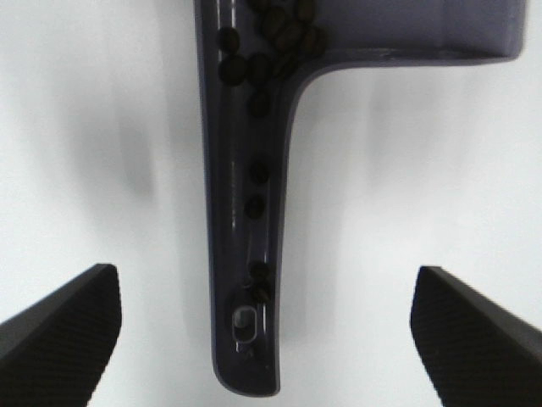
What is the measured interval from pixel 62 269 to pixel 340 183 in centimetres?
12.3

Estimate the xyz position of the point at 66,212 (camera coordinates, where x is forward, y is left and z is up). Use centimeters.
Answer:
(16.6, 8.0, -1.1)

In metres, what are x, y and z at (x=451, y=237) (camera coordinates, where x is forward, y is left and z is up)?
(0.197, -0.085, -0.025)

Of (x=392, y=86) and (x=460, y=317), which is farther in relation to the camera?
(x=392, y=86)

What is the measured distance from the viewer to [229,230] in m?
0.174

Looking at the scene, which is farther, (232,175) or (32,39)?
(232,175)

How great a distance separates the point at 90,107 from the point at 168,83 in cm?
2.8

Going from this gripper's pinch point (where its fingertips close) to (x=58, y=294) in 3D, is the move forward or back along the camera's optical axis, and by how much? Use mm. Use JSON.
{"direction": "back", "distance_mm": 25}

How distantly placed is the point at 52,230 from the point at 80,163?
3.3 centimetres

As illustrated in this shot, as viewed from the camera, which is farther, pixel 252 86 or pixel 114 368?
pixel 114 368

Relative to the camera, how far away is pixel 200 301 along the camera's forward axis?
0.195 m

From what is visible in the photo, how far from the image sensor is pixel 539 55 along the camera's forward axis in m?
0.159

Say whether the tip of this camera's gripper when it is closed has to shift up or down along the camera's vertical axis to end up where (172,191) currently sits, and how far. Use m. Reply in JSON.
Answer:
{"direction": "up", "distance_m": 0.029}

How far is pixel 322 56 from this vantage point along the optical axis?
0.488 feet

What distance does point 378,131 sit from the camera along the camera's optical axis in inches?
6.53

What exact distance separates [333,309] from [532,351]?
13.5 cm

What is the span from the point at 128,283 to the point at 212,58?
10.5 cm

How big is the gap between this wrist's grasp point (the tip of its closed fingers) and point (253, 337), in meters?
0.085

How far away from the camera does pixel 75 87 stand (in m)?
0.143

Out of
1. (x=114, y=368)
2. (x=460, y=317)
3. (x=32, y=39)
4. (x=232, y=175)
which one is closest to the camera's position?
(x=460, y=317)

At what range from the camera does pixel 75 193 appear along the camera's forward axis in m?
0.162

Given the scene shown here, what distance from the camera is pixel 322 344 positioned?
0.217m

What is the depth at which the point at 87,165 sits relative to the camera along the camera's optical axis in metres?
0.158

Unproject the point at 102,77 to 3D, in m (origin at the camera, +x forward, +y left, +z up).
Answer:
(0.143, 0.057, 0.036)

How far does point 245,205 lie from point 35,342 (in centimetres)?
10.0

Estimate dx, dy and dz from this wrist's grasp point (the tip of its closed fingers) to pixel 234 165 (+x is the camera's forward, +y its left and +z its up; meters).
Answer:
(0.041, 0.014, 0.039)

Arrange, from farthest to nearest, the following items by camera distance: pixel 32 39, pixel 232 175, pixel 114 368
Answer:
pixel 114 368
pixel 232 175
pixel 32 39
